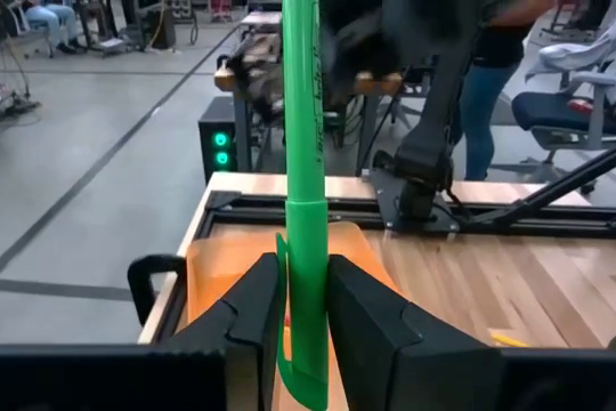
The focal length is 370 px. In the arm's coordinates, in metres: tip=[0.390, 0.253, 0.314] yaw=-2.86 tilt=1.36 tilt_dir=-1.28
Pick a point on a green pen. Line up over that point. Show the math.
Green pen: at (302, 171)
Going straight down, the gripper lands at: (309, 273)
Gap right in the image ≈ -0.001 m
Gap up in the image ≈ 0.007 m
Image right, in the arm's axes = (cos(yaw), sin(yaw)) = (cos(-2.86), sin(-2.86)) = (-0.961, -0.278)
Image up, in the arm's axes = (-sin(yaw), cos(yaw)) = (0.278, -0.961)
Move = gap right × image right + gap up × image up = -0.001 × (-0.961, -0.278) + 0.007 × (0.278, -0.961) = (0.003, -0.006) m
Goal = tip + move = (0.390, 0.253) + (0.003, -0.006) = (0.393, 0.247) m
Distance to move = √(0.003² + (-0.006)²) = 0.007 m
Lined up before the move (within 0.02 m)? 0.007 < 0.02, so yes
